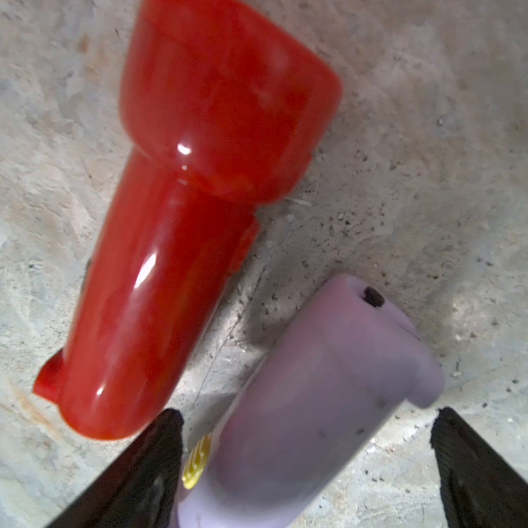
Q: So if I just push forward from here, do I pass within 3.9 centimetres of the red flashlight? (Y/N)
A: N.
